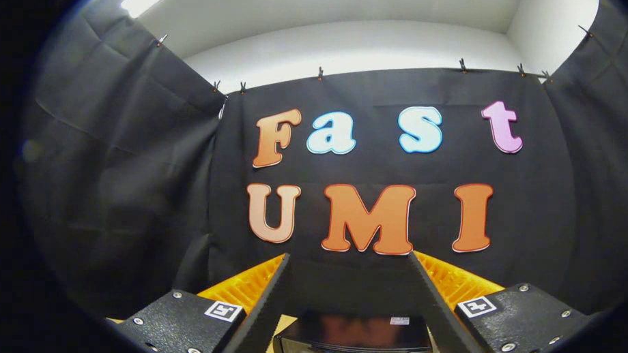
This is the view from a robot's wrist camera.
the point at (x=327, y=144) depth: 92.8 cm
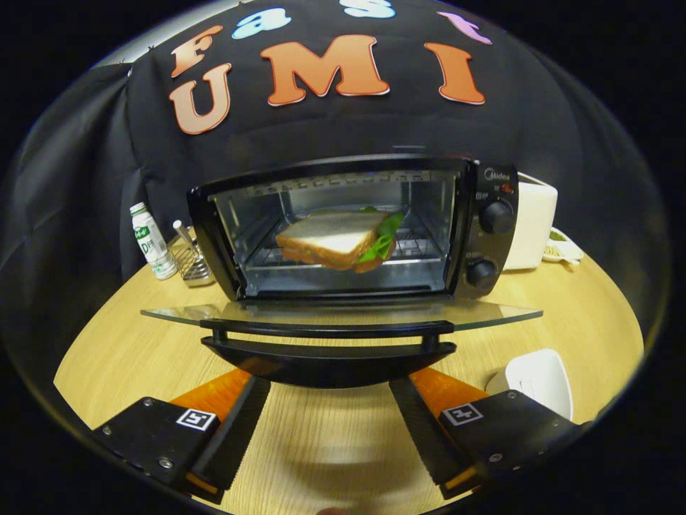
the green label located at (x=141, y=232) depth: 31.8 cm
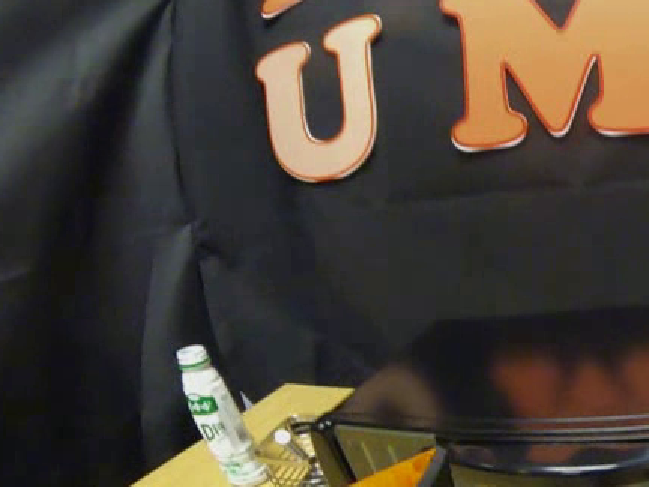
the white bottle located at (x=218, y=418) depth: 48.1 cm
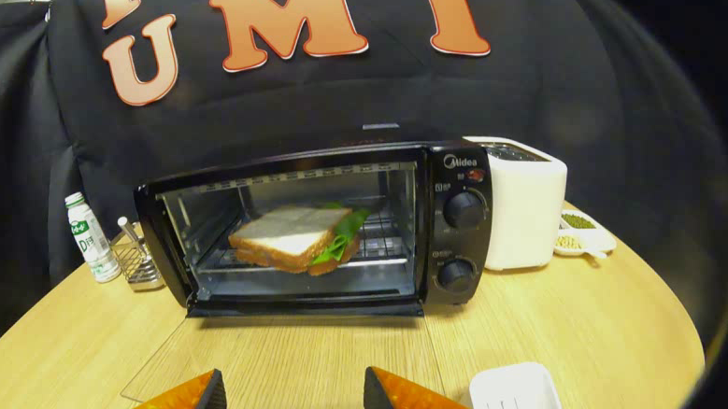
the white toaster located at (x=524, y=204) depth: 32.3 cm
